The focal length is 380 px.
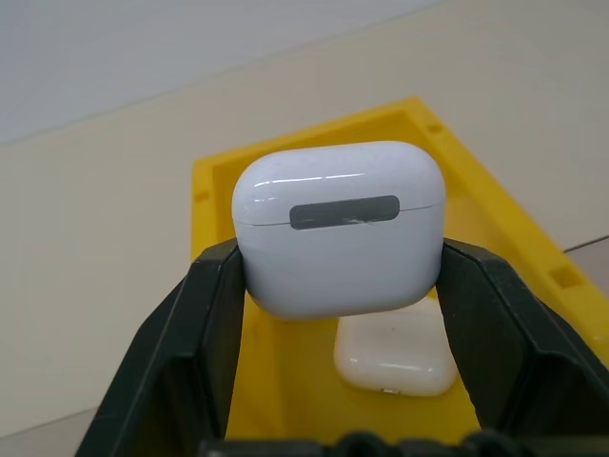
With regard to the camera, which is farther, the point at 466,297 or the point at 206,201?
the point at 206,201

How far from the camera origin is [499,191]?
143 millimetres

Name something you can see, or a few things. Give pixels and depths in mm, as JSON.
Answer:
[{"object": "white case", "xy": [337, 228], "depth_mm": 84}]

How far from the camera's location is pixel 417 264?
0.281 feet

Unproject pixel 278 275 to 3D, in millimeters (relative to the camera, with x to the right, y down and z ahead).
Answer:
(-6, 10, 86)

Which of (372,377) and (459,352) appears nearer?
(459,352)

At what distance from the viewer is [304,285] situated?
0.086 meters

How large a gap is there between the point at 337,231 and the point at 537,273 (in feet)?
0.246

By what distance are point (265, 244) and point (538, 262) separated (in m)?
0.091

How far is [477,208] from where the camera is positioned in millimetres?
143

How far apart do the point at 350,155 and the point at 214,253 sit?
0.038 metres

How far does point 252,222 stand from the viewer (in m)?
0.083

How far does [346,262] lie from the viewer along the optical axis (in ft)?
0.281

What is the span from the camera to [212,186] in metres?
0.182

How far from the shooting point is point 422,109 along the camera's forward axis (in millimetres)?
187

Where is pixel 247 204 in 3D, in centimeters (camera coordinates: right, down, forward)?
(-1.2, -0.6, 8.2)

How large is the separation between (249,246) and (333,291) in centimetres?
2.2

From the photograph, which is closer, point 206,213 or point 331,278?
point 331,278
